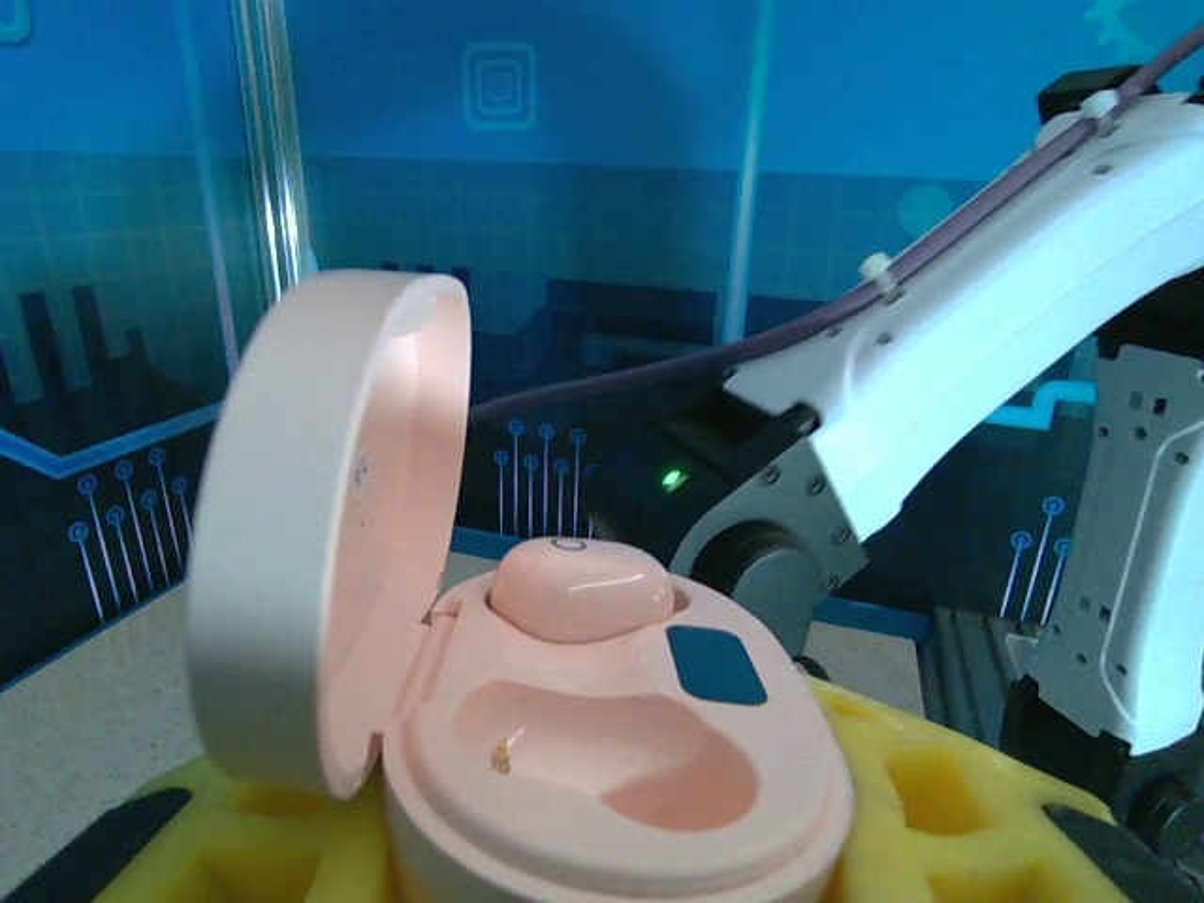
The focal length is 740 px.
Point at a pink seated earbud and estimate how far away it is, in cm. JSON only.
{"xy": [567, 591], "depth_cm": 7.9}
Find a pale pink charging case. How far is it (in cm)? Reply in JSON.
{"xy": [587, 770], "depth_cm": 6.3}
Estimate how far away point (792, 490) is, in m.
0.214
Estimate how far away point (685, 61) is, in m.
0.642
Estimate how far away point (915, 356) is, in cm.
22.1
